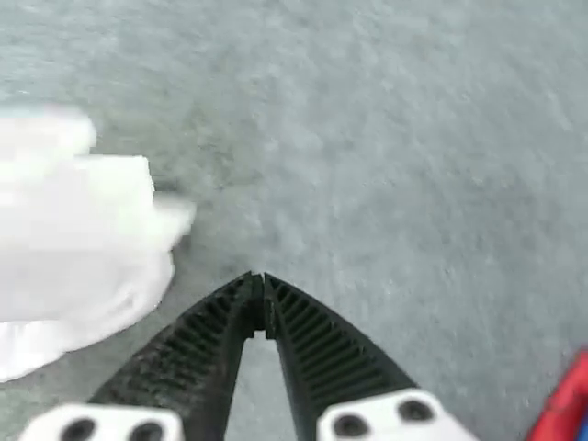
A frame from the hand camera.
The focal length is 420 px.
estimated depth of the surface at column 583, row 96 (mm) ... 305
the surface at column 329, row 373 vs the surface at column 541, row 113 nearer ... surface at column 329, row 373
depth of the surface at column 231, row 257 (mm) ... 288
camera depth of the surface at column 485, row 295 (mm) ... 287
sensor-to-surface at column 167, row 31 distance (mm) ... 302
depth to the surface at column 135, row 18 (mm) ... 303
